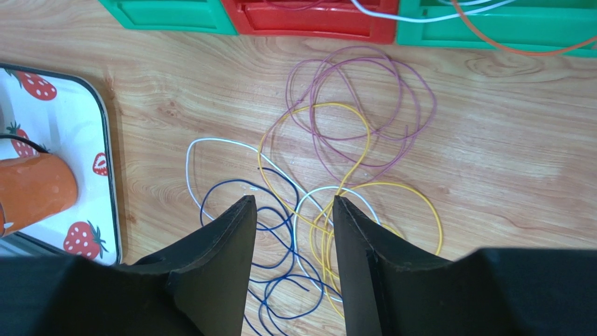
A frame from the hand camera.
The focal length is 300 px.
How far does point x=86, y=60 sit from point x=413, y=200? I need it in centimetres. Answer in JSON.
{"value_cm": 38.5}
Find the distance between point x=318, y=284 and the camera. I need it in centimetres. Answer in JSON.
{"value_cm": 31.4}
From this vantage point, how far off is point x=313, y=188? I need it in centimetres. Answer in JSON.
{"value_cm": 28.5}
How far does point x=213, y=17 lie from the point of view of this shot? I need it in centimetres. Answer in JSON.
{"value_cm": 22.7}
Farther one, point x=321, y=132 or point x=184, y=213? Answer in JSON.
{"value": "point x=184, y=213"}
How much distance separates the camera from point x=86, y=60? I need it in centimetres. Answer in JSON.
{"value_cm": 34.6}
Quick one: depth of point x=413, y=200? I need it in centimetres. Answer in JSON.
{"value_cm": 25.4}
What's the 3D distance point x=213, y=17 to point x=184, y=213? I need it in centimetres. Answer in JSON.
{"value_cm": 22.5}
